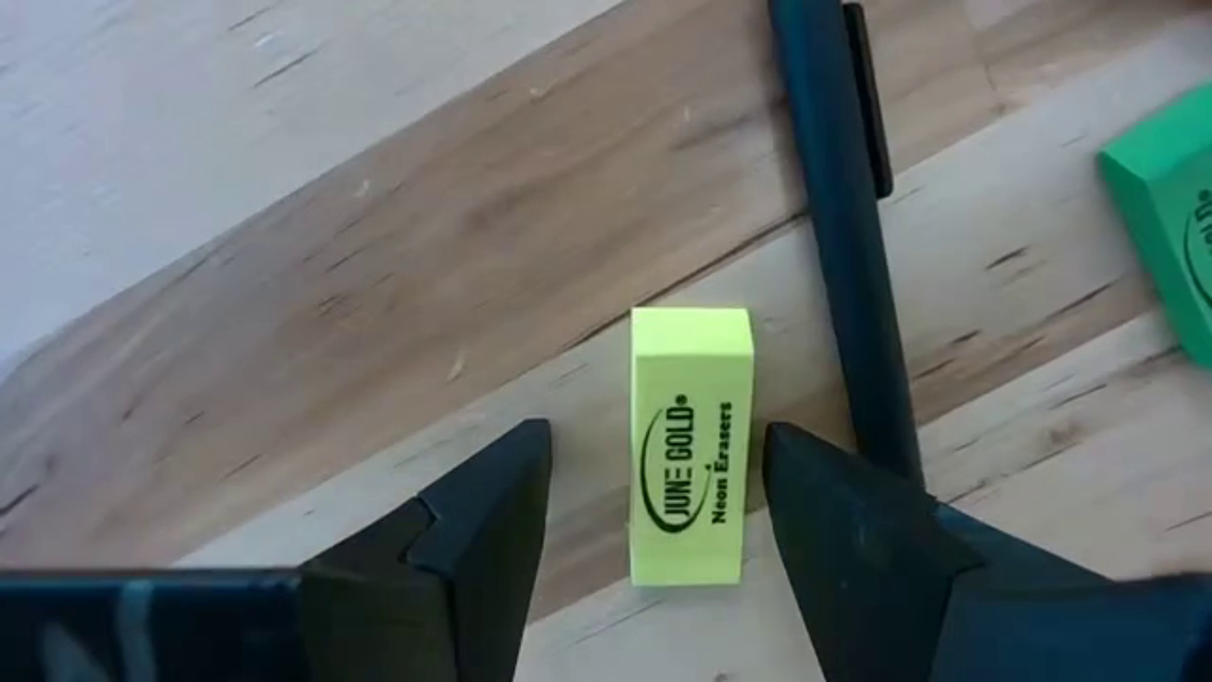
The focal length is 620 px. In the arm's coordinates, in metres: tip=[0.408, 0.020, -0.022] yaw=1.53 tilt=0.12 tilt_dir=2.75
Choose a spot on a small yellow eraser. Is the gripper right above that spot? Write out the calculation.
Small yellow eraser: pixel (692, 341)
Spot straight below the gripper: (667, 453)
Error right in the image ≈ 0.001 m
Error up in the image ≈ 0.024 m
Image right, in the arm's axes = (cos(yaw), sin(yaw)) = (cos(1.53), sin(1.53)) = (0.041, 0.999)
Image up, in the arm's axes = (-sin(yaw), cos(yaw)) = (-0.999, 0.041)
Move = error right * image right + error up * image up = 0.001 * (0.041, 0.999) + 0.024 * (-0.999, 0.041) = (-0.024, 0.002) m
Target = tip + move = (0.408, 0.020) + (-0.024, 0.002) = (0.384, 0.022) m
Distance to move = sqrt((-0.024)^2 + 0.002^2) = 0.024 m
Lined up (within 0.02 m)? 0.024 >= 0.02, so no
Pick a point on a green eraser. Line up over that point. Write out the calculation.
Green eraser: pixel (1156, 161)
Spot straight below the gripper: (667, 453)
Error right in the image ≈ 0.068 m
Error up in the image ≈ 0.049 m
Image right, in the arm's axes = (cos(yaw), sin(yaw)) = (cos(1.53), sin(1.53)) = (0.041, 0.999)
Image up, in the arm's axes = (-sin(yaw), cos(yaw)) = (-0.999, 0.041)
Move = error right * image right + error up * image up = 0.068 * (0.041, 0.999) + 0.049 * (-0.999, 0.041) = (-0.046, 0.070) m
Target = tip + move = (0.408, 0.020) + (-0.046, 0.070) = (0.362, 0.090) m
Distance to move = sqrt((-0.046)^2 + 0.070^2) = 0.084 m
Lined up already (within 0.02 m)? 0.084 >= 0.02, so no
